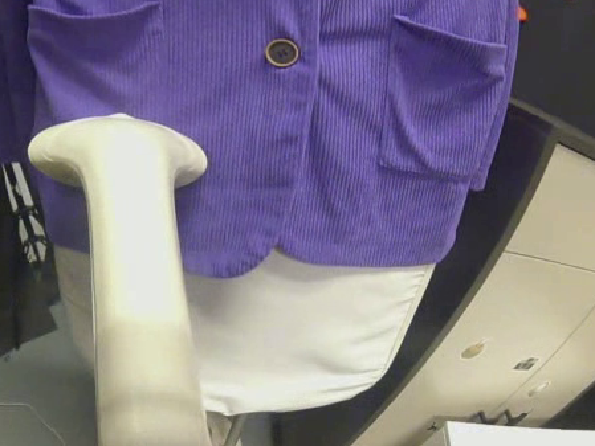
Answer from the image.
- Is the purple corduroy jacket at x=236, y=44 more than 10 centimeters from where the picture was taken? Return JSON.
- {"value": true}
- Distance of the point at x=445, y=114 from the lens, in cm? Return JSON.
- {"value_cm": 33.5}
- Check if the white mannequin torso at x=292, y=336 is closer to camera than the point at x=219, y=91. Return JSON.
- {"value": false}
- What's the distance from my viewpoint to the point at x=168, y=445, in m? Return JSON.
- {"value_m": 0.102}
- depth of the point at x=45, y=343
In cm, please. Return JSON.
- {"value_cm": 122.1}
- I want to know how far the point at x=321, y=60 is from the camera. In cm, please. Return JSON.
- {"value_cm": 29.6}
